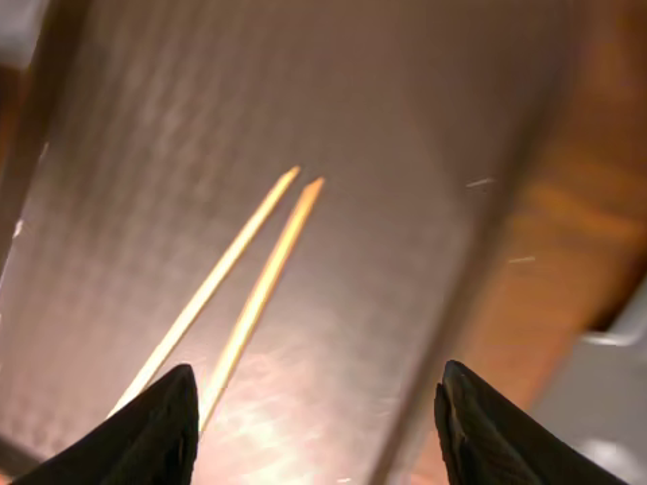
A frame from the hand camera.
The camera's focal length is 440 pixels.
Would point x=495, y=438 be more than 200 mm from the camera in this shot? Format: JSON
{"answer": false}

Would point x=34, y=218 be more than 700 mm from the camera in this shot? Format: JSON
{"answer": false}

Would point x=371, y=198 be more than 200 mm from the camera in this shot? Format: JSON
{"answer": true}

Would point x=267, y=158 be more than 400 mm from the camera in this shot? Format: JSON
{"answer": false}

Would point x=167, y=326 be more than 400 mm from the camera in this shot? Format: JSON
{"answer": false}

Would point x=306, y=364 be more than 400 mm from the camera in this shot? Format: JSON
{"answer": false}

